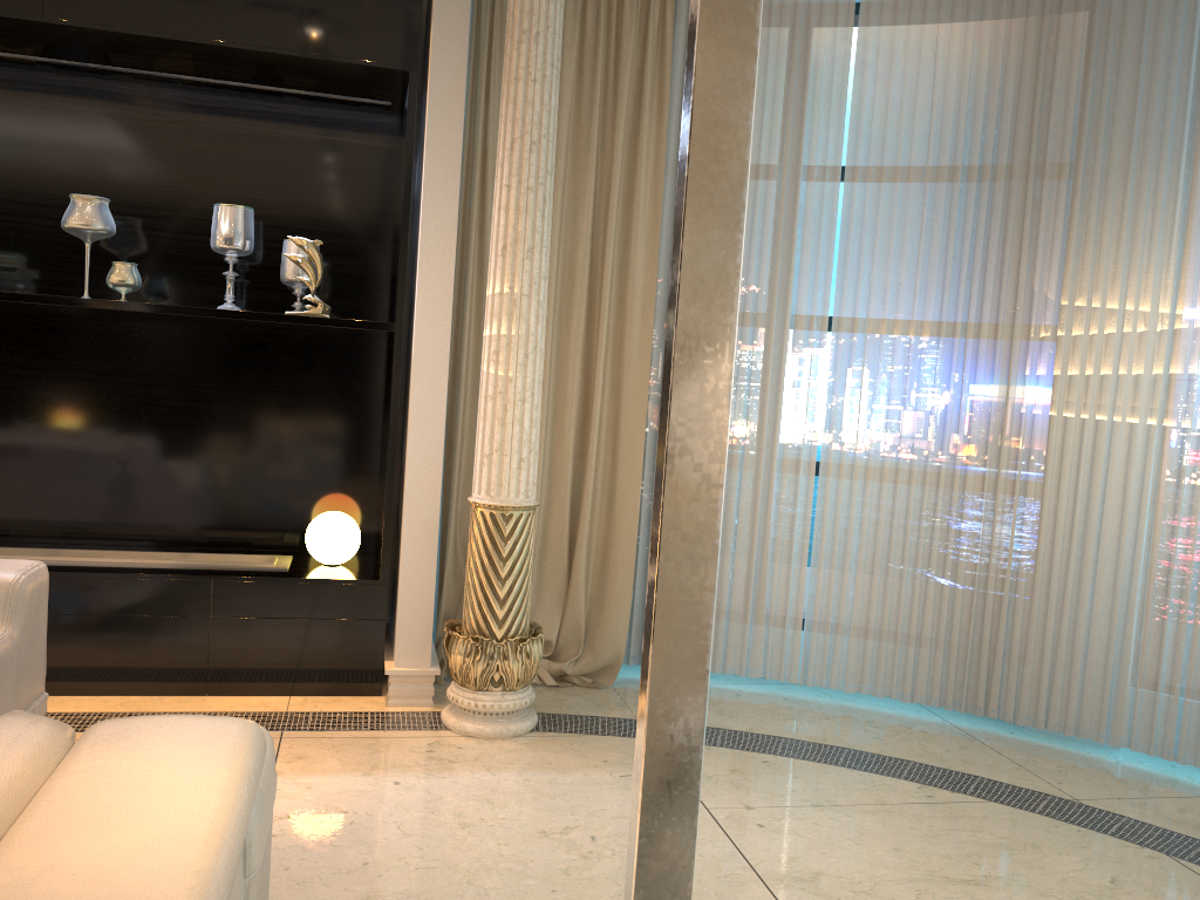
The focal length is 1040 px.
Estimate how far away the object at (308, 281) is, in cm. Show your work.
Endpoints: (301, 236), (305, 316)
Actual size ≈ 29.8 cm
Size in the image = √((305 - 301)² + (316 - 236)²) = 80 px
Distance from the camera = focal length · actual size / size in the image = 1040 · 29.8 / 80 = 387.4 cm
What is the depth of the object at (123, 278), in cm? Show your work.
Endpoints: (123, 261), (123, 301)
Actual size ≈ 14.8 cm
Size in the image = 301 - 261 = 40 px
Distance from the camera = focal length · actual size / size in the image = 1040 · 14.8 / 40 = 384.8 cm
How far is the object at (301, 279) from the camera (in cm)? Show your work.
Endpoints: (298, 236), (305, 314)
Actual size ≈ 31.1 cm
Size in the image = √((305 - 298)² + (314 - 236)²) = 78 px
Distance from the camera = focal length · actual size / size in the image = 1040 · 31.1 / 78 = 414.7 cm
